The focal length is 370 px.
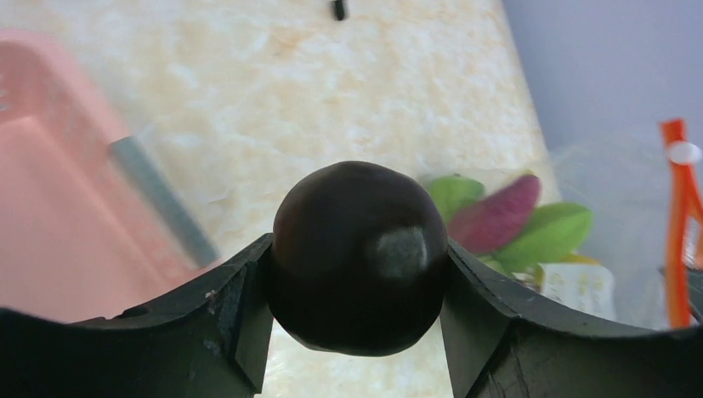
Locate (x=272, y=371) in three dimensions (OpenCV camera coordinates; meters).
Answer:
(-0.064, 0.139, 0.297)

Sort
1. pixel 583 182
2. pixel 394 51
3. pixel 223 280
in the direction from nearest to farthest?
pixel 223 280 < pixel 394 51 < pixel 583 182

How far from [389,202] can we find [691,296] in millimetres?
321

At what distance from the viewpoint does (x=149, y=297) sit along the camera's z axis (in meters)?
0.252

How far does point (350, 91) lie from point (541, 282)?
0.892ft

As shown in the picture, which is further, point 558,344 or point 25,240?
point 25,240

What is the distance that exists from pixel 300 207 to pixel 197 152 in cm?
22.0

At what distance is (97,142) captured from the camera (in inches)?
7.65

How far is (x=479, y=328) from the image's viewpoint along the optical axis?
0.091 meters

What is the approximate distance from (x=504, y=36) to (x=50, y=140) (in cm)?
71.9

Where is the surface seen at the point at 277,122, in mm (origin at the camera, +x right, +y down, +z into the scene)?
(-70, -72, 346)

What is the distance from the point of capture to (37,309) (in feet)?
0.711

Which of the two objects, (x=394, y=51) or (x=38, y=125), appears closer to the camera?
(x=38, y=125)

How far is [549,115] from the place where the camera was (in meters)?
0.744

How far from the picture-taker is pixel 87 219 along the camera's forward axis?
0.239 m

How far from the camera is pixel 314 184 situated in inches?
4.36

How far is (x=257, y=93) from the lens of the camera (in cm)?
33.9

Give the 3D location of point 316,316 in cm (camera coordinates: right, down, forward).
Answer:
(-1.0, 3.3, 10.4)

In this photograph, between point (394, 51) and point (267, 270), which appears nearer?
point (267, 270)

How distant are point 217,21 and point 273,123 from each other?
102mm

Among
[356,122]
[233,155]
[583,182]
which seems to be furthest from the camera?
[583,182]

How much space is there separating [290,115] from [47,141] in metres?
0.188

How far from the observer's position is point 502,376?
76 mm
